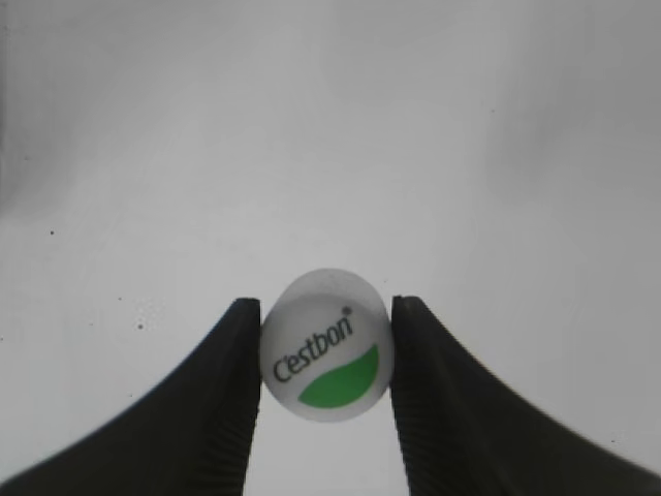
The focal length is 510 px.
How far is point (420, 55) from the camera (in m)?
0.196
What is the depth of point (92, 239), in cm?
21.8
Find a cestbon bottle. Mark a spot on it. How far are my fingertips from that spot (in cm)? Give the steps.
Where the fingertips would meet: at (328, 335), depth: about 12.1 cm
Cestbon bottle: at (326, 348), depth: about 10.5 cm
Ahead = object depth - fingertip depth = 10.5 - 12.1 = -1.6 cm
Right of the fingertips: about 0.0 cm
Down from the fingertips: about -0.1 cm
Straight-line distance = sqrt(ahead^2 + right^2 + down^2) = sqrt((-1.6)^2 + 0.0^2 + (-0.1)^2) = 1.6 cm
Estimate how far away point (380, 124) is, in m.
0.203
